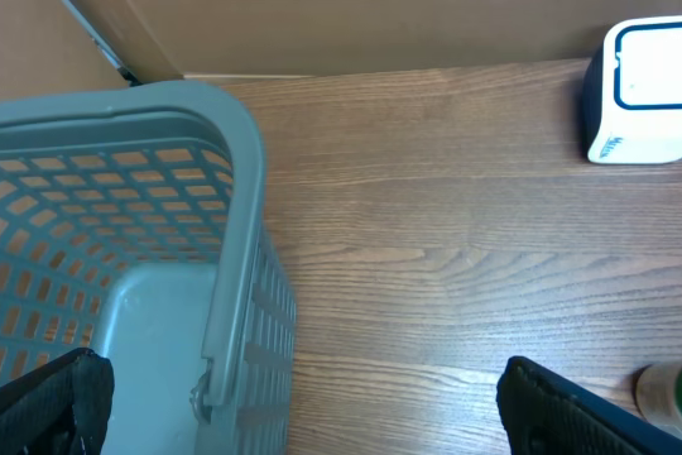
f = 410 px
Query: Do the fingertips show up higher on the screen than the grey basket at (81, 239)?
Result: no
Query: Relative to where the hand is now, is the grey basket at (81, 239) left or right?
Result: left
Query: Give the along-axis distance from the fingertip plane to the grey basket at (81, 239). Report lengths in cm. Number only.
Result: 30
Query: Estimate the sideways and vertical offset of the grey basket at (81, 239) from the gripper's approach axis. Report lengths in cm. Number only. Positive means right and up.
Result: -23, -12
